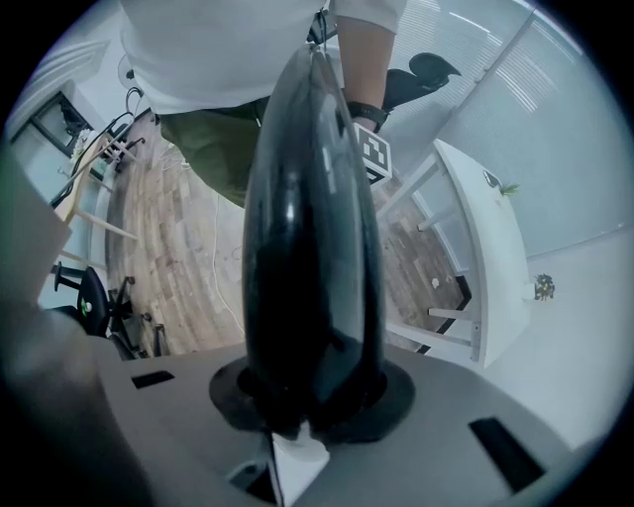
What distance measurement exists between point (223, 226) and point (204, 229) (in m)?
0.167

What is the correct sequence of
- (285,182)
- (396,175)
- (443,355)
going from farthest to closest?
(396,175) → (443,355) → (285,182)

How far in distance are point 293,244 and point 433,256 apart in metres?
1.509

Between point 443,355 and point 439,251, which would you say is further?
point 439,251

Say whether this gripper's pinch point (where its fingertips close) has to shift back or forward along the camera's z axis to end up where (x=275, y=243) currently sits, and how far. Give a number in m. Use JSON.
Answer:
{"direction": "back", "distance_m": 0.054}

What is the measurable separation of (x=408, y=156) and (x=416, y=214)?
21.16 inches

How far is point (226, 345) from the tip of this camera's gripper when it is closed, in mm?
1097

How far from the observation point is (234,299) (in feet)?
3.017

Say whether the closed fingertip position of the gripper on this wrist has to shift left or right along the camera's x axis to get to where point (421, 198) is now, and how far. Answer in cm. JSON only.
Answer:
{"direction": "right", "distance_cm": 99.5}

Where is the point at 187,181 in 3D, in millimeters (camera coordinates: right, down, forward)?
(-1223, -737, 1060)

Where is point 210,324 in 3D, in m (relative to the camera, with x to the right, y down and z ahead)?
(-0.739, 0.452, 0.865)

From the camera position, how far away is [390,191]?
48.51 inches

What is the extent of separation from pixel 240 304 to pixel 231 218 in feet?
2.106

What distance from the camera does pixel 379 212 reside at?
945 mm

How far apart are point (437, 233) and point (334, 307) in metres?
1.602

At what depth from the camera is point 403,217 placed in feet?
3.875

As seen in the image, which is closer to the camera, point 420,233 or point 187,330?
point 187,330

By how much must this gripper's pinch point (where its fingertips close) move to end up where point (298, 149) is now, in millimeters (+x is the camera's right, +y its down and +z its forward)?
(0, -97, -55)

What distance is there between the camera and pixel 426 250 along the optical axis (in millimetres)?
1142

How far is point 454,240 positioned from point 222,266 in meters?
1.926

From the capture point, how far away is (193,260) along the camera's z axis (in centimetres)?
93.8

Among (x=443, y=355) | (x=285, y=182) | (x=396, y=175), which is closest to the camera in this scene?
(x=285, y=182)

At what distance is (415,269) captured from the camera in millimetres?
1091

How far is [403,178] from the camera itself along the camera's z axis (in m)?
1.248

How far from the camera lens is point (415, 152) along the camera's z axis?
3.259 ft

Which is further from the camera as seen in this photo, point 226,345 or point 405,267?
point 405,267

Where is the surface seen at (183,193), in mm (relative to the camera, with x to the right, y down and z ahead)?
(-1216, -603, 1034)
